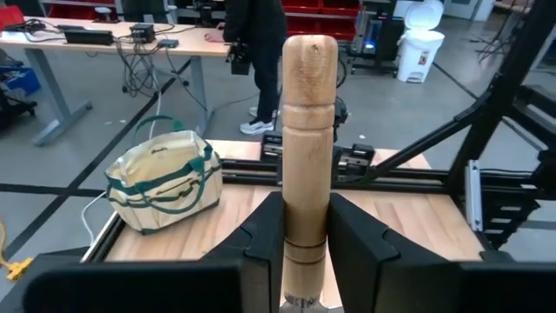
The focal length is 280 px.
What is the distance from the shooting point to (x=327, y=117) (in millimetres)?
85

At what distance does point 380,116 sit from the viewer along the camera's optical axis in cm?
282.2

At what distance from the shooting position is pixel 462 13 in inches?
215.84

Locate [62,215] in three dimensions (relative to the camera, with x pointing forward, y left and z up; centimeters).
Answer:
(164.6, 128.6, -33.2)

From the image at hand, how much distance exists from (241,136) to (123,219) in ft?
6.21

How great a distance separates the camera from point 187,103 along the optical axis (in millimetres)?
2841

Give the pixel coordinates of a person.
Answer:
(256,52)

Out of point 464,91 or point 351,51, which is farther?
point 351,51

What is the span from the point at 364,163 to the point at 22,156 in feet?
8.57

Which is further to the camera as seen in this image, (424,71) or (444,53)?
(444,53)

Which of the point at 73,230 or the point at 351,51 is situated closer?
the point at 73,230

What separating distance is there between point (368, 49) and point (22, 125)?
404.2 centimetres

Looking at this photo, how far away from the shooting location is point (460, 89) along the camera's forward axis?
352.1 centimetres

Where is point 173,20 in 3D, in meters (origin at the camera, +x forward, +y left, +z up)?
(2.917, 1.118, 1.448)

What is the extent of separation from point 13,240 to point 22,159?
84.2 centimetres

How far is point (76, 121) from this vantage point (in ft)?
8.30

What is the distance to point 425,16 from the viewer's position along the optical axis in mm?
3246

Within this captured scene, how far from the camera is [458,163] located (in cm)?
63.3
